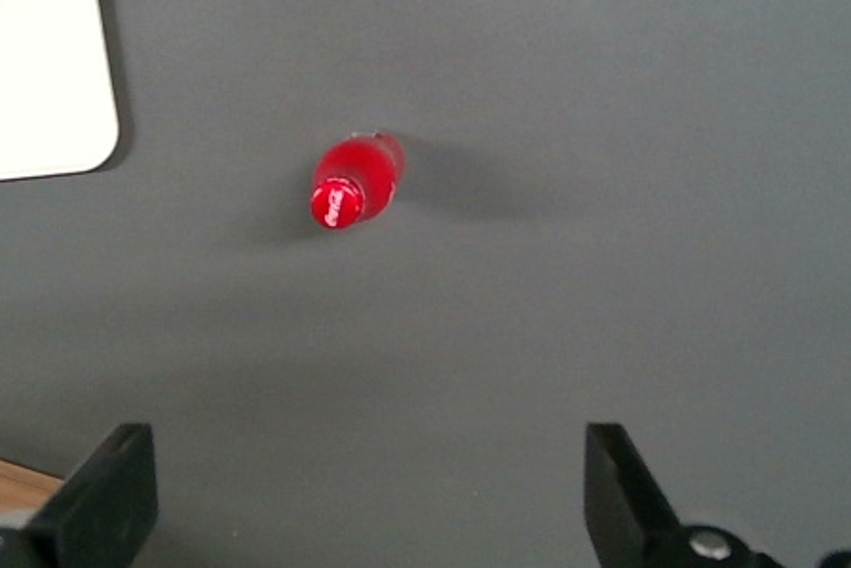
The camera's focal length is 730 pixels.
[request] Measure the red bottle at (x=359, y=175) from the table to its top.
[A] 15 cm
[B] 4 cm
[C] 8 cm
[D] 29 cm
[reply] A
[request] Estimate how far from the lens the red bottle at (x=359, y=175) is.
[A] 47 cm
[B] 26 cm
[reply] A
